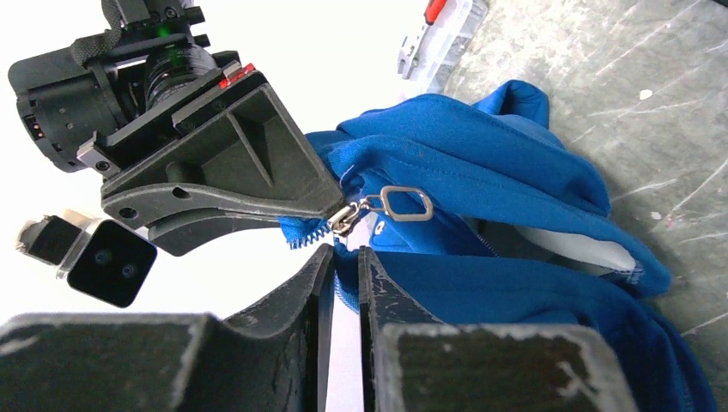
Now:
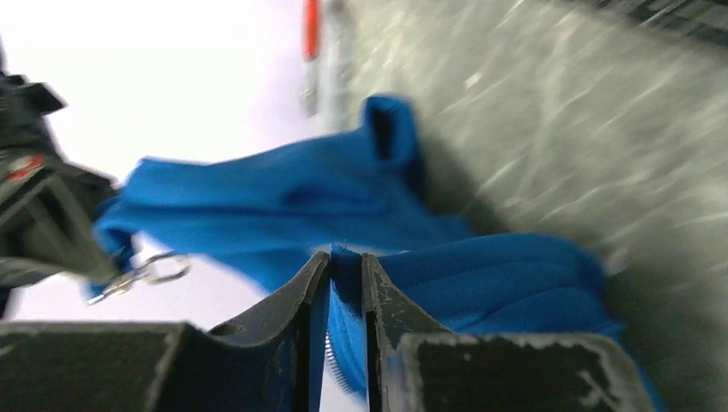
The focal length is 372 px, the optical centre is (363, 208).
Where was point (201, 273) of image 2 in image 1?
hidden
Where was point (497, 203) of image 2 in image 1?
[641, 213]
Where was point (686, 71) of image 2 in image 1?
out of view
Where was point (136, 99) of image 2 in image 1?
[240, 18]
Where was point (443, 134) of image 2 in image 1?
[585, 135]
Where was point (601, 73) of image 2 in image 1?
out of view
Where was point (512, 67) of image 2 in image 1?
[712, 92]
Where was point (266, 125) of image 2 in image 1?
[351, 76]
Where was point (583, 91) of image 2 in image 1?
out of view
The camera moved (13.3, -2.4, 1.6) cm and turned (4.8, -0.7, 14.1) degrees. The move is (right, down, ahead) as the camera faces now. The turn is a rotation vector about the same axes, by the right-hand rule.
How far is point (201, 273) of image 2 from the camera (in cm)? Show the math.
Same point in image 1: hidden, so can't triangulate
Depth by eye ≈ 89.8 cm
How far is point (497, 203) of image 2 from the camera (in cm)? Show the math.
Same point in image 1: (641, 213)
Lens distortion: small
With the camera's turn undone = (641, 213) rotated by (-4.8, 0.7, -14.1) degrees = (644, 175)
Parallax in x = 644 - 497 = 147 px
Pixels from centre = 644 - 363 = 281 px
Depth = (focal length * move right - pixels from centre * move ahead) / parallax = (372 * 13.3 - 281 * 1.6) / 147 = (4947.6 - 449.6) / 147 = 4498 / 147 = 30.6 cm
